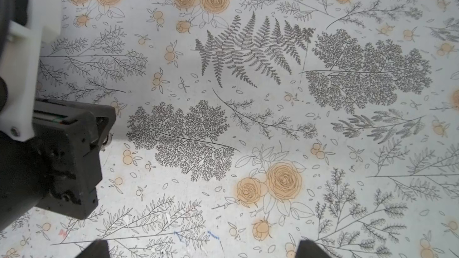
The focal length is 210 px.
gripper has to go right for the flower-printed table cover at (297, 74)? yes
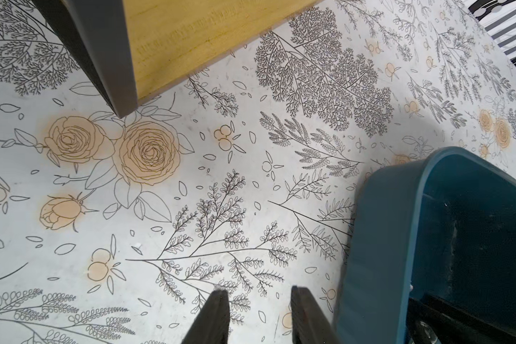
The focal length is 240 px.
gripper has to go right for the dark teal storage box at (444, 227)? yes
